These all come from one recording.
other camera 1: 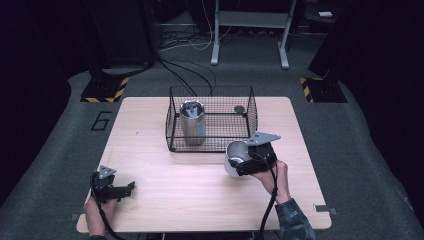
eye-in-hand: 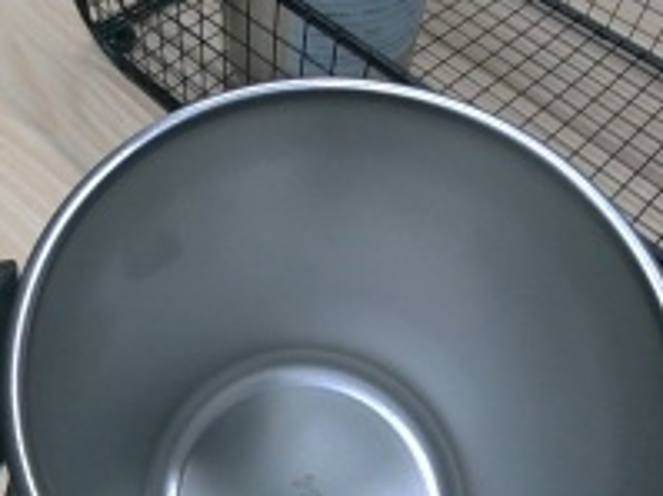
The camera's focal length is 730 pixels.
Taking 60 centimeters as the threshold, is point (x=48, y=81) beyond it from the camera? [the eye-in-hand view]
Nope.
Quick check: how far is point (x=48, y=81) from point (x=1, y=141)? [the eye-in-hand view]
~4.1 centimeters.
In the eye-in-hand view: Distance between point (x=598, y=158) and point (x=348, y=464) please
~25.9 centimeters.
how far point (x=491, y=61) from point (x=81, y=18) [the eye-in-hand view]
~21.0 centimeters.
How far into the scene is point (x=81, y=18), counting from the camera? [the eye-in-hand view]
~36.6 centimeters.
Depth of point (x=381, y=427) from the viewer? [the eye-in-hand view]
~11.9 centimeters.
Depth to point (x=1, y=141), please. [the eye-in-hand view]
~31.4 centimeters.
